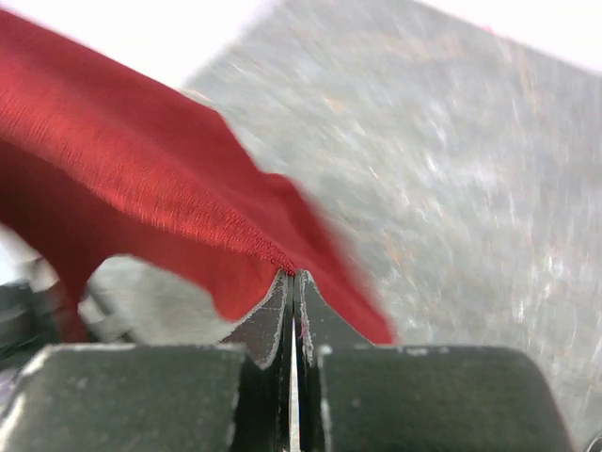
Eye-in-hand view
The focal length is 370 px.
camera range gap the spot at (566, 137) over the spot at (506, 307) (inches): 3
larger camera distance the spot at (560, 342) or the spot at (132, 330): spot at (132, 330)
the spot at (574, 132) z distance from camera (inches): 20
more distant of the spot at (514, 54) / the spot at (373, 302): spot at (514, 54)
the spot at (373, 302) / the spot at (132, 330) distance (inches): 13
